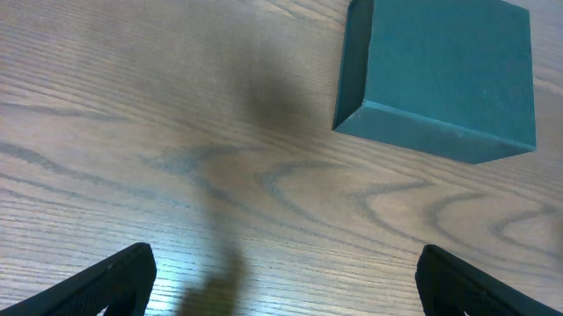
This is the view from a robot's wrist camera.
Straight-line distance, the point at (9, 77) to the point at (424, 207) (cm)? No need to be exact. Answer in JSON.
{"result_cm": 47}

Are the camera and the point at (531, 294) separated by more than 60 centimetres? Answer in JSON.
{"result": false}

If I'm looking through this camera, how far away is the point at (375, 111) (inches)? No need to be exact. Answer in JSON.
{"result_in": 11}

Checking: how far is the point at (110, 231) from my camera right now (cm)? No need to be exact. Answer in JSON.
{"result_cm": 27}

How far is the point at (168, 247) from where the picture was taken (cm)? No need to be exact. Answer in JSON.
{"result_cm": 28}

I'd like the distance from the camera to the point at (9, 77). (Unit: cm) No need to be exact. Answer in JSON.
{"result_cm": 28}

